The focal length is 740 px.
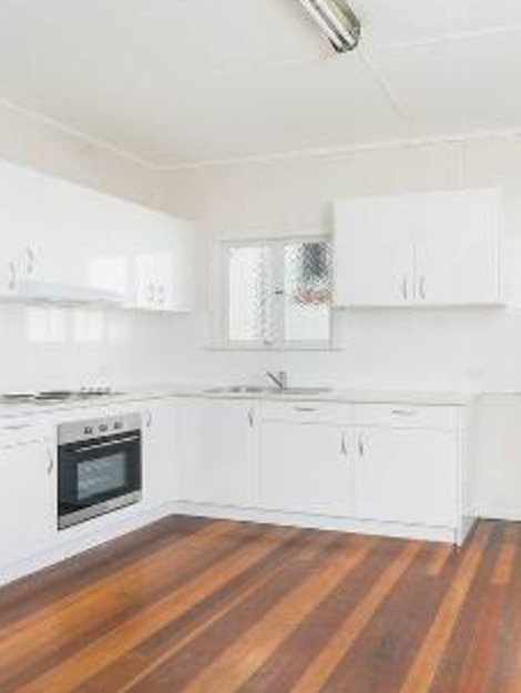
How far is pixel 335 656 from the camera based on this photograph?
2938 millimetres

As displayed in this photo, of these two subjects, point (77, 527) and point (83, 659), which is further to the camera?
point (77, 527)

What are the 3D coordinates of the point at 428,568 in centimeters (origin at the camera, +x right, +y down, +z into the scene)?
(92, 121, 405)

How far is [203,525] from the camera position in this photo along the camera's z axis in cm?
500

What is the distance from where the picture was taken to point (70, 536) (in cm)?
411

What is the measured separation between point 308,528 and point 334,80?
2.78 metres

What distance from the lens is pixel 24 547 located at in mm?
3789

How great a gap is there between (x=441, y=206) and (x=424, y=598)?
2.50 m

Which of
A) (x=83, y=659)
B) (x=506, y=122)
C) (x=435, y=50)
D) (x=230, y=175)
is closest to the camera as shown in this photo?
(x=83, y=659)

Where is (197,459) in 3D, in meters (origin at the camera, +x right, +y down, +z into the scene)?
(-0.44, 0.79, 5.18)

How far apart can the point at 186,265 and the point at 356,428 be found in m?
1.97

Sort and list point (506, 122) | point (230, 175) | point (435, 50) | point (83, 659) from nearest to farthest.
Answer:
1. point (83, 659)
2. point (435, 50)
3. point (506, 122)
4. point (230, 175)

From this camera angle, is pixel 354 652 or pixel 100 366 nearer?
pixel 354 652

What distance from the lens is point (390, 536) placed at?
4676mm

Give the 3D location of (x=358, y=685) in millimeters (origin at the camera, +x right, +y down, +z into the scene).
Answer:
(356, 1231, 2689)

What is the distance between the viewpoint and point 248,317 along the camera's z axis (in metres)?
5.82

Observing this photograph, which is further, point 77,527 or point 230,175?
point 230,175

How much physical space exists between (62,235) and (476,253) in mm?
2586

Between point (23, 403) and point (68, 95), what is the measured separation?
5.97 ft

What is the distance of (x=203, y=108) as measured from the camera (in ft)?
14.9

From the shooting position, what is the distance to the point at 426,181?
523cm

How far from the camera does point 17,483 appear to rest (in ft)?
12.3

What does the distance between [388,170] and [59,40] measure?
8.55 ft
